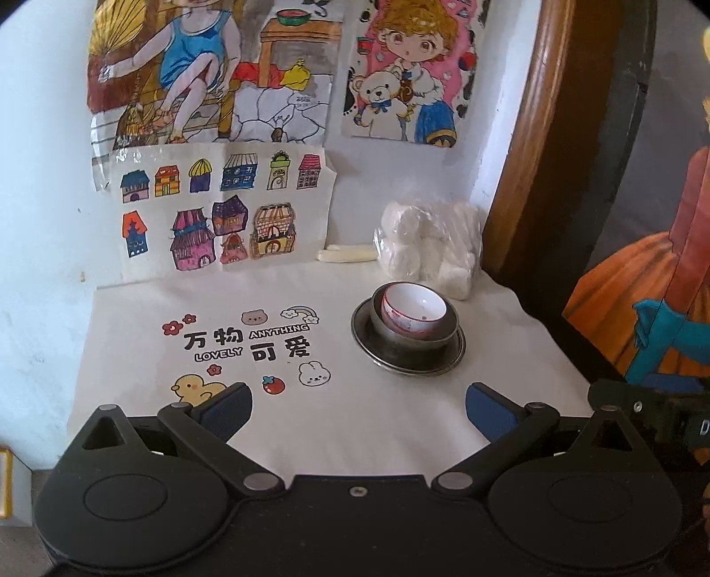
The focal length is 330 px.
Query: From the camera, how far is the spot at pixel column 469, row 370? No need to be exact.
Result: around 465 mm
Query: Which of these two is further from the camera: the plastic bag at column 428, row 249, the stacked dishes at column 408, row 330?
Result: the plastic bag
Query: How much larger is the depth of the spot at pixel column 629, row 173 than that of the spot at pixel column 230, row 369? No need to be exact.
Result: around 112 mm
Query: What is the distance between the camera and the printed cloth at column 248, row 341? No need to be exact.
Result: around 446 mm
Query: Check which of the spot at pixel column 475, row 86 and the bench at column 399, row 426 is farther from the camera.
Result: the spot at pixel column 475, row 86
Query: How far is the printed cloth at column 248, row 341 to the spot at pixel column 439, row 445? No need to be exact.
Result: around 288 mm
